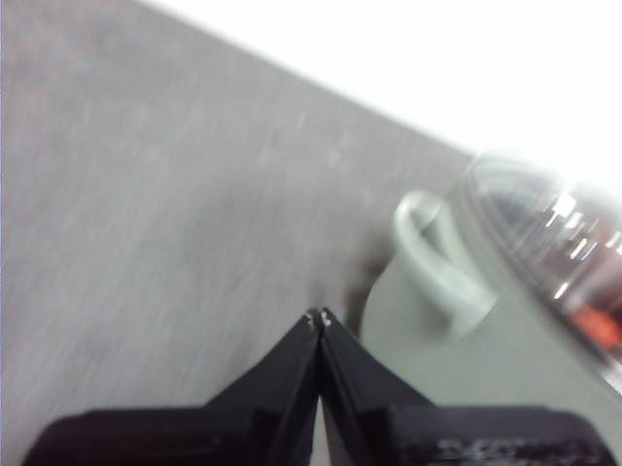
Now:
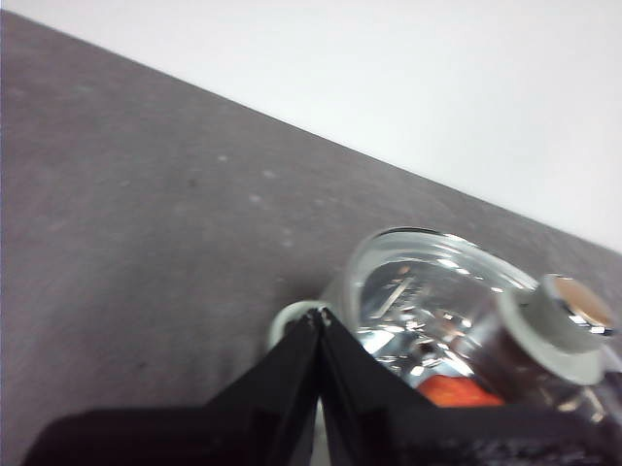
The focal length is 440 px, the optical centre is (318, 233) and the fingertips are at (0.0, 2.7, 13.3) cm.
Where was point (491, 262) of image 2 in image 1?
[608, 200]
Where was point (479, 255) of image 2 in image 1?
[597, 192]
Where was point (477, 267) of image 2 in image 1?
[595, 208]
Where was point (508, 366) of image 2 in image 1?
out of view
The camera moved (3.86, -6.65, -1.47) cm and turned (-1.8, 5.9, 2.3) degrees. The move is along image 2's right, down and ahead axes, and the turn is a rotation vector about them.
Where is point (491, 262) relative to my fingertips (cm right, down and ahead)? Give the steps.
Match in image 1: (608, 200)
Lens distortion: small
Without the rotation = (608, 200) rotated by (1.8, -5.9, -2.3) degrees = (546, 178)
Disparity in y = 178 − 262 = -84 px
Pixels from centre = 178 − 233 = -55 px
Depth = (focal length × move down − pixels from centre × move ahead) / disparity = (440 × (-6.65) − (-55) × (-1.47)) / (-84) = (-2926 − 80.85) / (-84) = -3006.85 / (-84) = 35.8 cm
Right of the camera = (x − centre x) × depth / focal length = (491 − 318) × 35.8 / 440 = 14.1 cm
Down from the camera = (y − centre y) × depth / focal length = (262 − 233) × 35.8 / 440 = 2.4 cm
Offset = (right, down, depth) − fingertips = (14.1, 2.4, 35.8) − (0.0, 2.7, 13.3) = (14.1, -0.3, 22.5) cm
Would closing now pinch that exact spot? no
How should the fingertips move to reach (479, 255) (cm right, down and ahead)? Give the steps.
Match in image 1: (597, 192)
Lens distortion: small
Without the rotation = (597, 192) rotated by (1.8, -5.9, -2.3) degrees = (536, 171)
Disparity in y = 171 − 255 = -84 px
Pixels from centre = 171 − 233 = -62 px
Depth = (focal length × move down − pixels from centre × move ahead) / disparity = (440 × (-6.65) − (-62) × (-1.47)) / (-84) = (-2926 − 91.14) / (-84) = -3017.14 / (-84) = 35.9 cm
Right of the camera = (x − centre x) × depth / focal length = (479 − 318) × 35.9 / 440 = 13.1 cm
Down from the camera = (y − centre y) × depth / focal length = (255 − 233) × 35.9 / 440 = 1.8 cm
Offset = (right, down, depth) − fingertips = (13.1, 1.8, 35.9) − (0.0, 2.7, 13.3) = (13.1, -0.9, 22.6) cm
Would closing now pinch that exact spot? no
